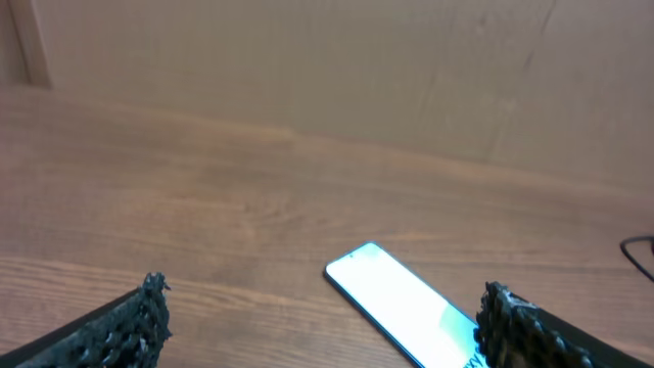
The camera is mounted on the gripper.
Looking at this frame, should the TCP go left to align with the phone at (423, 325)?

nope

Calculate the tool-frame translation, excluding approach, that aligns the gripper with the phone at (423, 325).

The in-plane displacement from the gripper axis to the phone at (423, 325) amounts to 8.3 cm to the right and 16.3 cm down.

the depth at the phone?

Seen from the camera, the phone lies at a depth of 28.5 cm.

